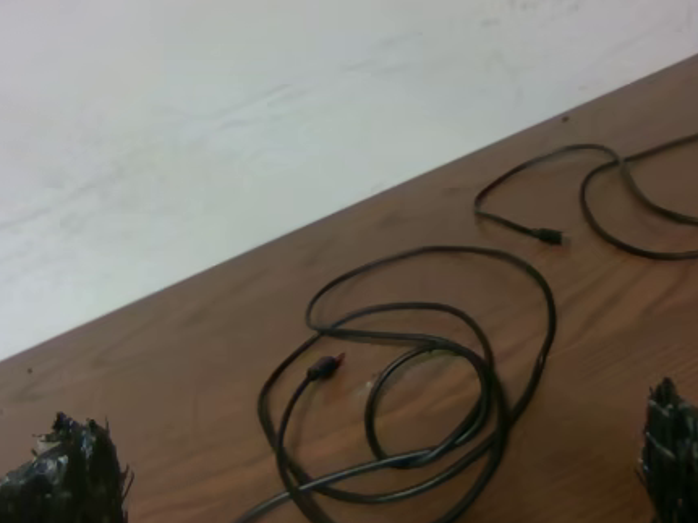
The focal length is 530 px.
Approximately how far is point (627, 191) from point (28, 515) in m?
0.466

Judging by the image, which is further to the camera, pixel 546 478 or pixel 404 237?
pixel 404 237

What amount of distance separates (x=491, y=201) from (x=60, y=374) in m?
0.472

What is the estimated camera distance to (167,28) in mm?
522

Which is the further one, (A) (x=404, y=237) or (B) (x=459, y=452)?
(A) (x=404, y=237)

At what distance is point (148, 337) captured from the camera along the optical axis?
543 millimetres

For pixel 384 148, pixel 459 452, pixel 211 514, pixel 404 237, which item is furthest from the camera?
pixel 384 148

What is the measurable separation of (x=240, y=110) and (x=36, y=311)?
1.113 feet

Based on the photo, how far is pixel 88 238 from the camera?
597mm

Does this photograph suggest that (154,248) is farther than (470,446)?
Yes

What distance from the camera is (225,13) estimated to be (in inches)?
20.61

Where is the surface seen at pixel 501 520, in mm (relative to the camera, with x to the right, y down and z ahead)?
(73, 124, 246)

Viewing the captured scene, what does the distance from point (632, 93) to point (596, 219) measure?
0.881ft

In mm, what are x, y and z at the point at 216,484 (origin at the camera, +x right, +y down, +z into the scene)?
(-85, 144, 338)

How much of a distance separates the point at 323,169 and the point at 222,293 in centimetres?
18.0

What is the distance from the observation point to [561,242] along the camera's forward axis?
411mm

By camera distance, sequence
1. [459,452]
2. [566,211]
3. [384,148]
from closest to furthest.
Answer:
1. [459,452]
2. [566,211]
3. [384,148]

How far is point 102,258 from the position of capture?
0.609 metres

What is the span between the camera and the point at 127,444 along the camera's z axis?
40.7 centimetres

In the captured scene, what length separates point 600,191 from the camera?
17.74 inches

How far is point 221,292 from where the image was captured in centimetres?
57.0

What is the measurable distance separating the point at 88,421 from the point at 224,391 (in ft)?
0.444

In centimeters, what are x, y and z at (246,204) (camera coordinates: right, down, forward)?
(-11.6, -6.5, 60.9)
